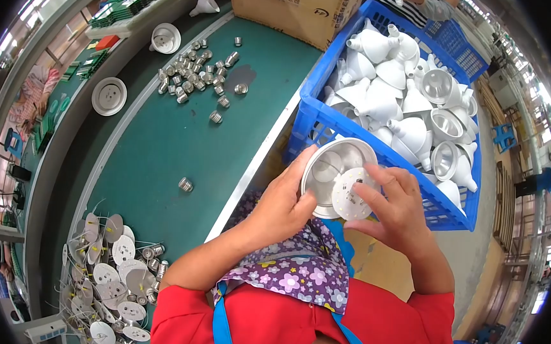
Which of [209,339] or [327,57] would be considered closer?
[209,339]

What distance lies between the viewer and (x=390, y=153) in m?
0.353

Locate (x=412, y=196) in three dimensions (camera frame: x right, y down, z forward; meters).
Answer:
(0.168, 0.029, 0.197)

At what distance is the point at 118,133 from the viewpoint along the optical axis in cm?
40.7

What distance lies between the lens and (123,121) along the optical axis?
0.413 metres

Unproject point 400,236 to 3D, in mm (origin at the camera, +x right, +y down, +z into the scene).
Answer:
(154, 78, 197)

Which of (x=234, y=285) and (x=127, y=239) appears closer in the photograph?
(x=234, y=285)

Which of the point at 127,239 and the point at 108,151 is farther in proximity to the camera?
the point at 108,151

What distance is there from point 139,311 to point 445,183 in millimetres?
896

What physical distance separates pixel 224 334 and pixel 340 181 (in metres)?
0.238

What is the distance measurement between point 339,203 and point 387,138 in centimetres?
41.7

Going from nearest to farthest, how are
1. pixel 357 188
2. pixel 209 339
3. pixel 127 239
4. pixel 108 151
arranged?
pixel 209 339, pixel 357 188, pixel 127 239, pixel 108 151

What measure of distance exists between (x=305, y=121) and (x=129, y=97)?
52.1cm

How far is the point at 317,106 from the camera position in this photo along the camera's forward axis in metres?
0.351

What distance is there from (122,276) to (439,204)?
767mm

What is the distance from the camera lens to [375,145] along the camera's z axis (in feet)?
1.167

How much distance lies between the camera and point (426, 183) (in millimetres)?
353

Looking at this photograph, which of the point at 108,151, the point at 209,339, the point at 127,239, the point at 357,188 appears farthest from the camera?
the point at 108,151

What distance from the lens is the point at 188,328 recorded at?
15.2 centimetres

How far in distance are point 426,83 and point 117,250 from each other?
3.153ft

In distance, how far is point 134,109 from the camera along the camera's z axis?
42.5 centimetres

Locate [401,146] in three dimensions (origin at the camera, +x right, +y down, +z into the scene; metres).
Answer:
(0.354, -0.075, 0.467)

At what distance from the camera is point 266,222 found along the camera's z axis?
21.4 cm
